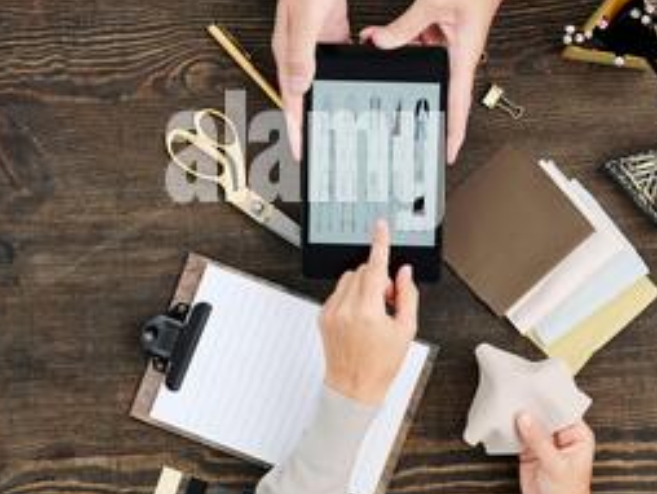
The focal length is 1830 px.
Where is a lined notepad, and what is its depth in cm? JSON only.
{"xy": [272, 378], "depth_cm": 164.8}
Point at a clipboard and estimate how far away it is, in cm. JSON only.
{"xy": [159, 378], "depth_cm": 164.6}
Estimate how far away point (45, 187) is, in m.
1.66
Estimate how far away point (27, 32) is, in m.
1.65
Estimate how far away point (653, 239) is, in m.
1.63
